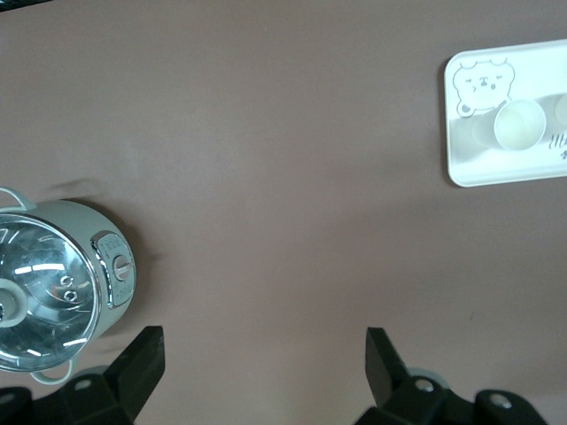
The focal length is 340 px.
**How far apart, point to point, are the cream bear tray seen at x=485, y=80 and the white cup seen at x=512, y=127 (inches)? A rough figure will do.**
4 inches

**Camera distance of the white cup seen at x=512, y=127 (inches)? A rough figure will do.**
21 inches

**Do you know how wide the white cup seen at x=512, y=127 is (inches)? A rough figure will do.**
3 inches

